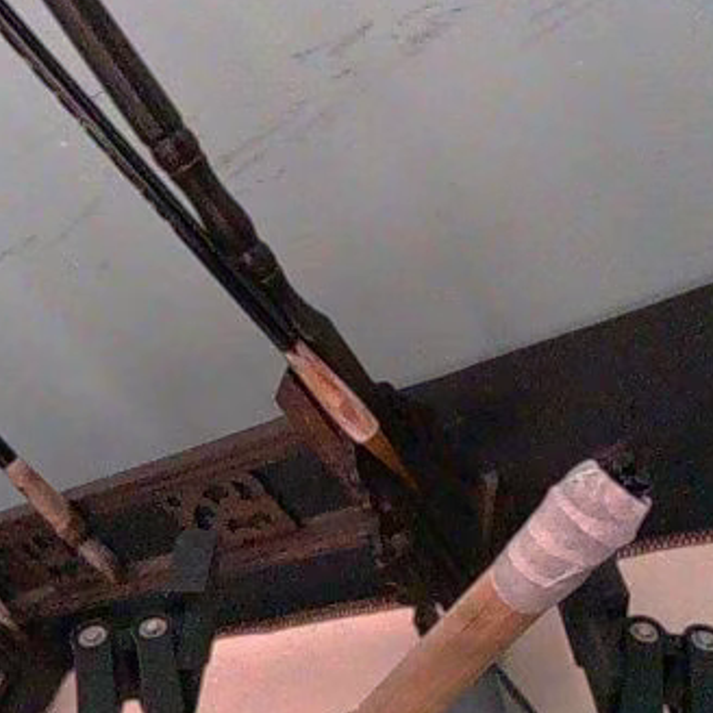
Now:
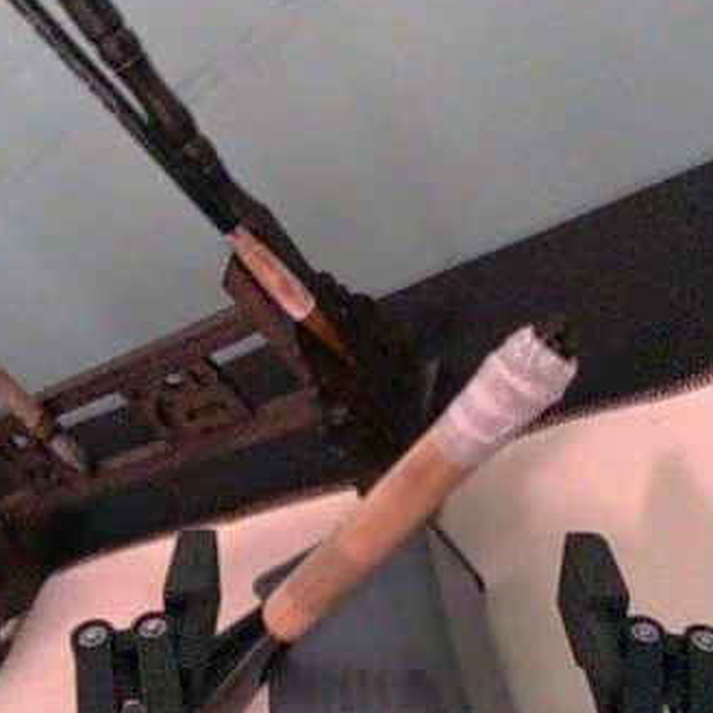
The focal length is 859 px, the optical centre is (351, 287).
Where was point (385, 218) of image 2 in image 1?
[436, 300]
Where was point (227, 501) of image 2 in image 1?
[266, 609]
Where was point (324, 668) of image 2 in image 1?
out of view
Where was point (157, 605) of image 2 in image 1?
out of view
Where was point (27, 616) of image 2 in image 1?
out of view
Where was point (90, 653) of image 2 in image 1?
on the gripper
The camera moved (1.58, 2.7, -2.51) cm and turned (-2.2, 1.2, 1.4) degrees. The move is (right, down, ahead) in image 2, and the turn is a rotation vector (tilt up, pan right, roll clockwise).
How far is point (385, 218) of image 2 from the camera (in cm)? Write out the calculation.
Same point in image 1: (436, 300)
Lens distortion: small
Corrected for the turn = (436, 300) rotated by (2.2, -1.2, -1.4) degrees = (418, 265)
Disparity in y = 265 - 218 = 47 px
Pixels from centre = 265 - 287 = -22 px
Depth = (focal length * move down - pixels from centre * move ahead) / disparity = (859 * 2.7 - (-22) * (-2.51)) / 47 = (2319.3 - 55.22) / 47 = 2264.08 / 47 = 48.2 cm
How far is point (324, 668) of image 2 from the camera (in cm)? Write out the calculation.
Same point in image 1: out of view, so can't triangulate
Estimated depth ~ 23.2 cm
